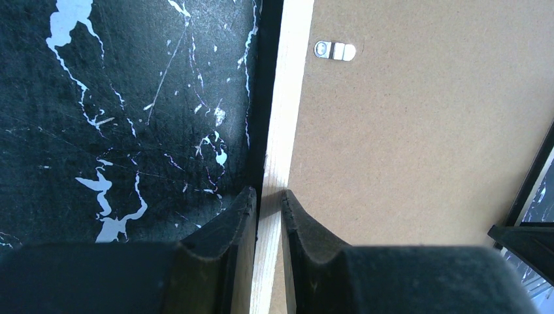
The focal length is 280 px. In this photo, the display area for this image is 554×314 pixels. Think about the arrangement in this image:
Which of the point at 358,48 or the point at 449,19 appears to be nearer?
the point at 358,48

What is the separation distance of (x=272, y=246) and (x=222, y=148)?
6.7 centimetres

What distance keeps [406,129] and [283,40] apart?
11.4cm

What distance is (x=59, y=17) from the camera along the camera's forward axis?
0.098 m

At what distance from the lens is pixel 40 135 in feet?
0.355

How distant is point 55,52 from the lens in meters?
0.101

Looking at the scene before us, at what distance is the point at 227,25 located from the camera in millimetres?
123

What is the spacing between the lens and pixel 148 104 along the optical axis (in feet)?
0.398

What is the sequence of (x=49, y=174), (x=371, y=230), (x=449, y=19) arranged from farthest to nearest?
(x=371, y=230), (x=449, y=19), (x=49, y=174)

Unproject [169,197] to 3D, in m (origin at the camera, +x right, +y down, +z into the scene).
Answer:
(-0.051, 0.019, 0.141)

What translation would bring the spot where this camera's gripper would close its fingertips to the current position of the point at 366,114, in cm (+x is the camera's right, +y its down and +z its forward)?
(6.0, -4.5, 2.1)

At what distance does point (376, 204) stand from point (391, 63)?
0.100 metres

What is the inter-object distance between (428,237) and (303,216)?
21.6 centimetres

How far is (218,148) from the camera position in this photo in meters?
0.143

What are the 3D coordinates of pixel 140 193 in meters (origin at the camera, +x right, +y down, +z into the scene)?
(-0.063, 0.016, 0.134)

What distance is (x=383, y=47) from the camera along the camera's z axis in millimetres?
157

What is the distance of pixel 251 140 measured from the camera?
0.149m

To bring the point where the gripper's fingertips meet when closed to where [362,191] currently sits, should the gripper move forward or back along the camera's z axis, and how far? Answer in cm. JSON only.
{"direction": "forward", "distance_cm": 4.6}

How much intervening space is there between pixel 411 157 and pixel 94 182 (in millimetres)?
199

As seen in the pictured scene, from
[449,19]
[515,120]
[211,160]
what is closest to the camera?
[211,160]

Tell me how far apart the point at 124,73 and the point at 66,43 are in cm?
2.0

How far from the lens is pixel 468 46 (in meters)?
0.189

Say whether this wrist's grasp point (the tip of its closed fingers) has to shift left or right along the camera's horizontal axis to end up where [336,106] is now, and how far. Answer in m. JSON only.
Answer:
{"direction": "right", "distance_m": 0.039}

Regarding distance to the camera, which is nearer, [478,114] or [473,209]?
[478,114]

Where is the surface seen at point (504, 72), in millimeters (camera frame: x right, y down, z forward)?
(182, -69, 218)

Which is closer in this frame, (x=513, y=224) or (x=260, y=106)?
(x=260, y=106)

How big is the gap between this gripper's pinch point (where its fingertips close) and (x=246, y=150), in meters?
0.025
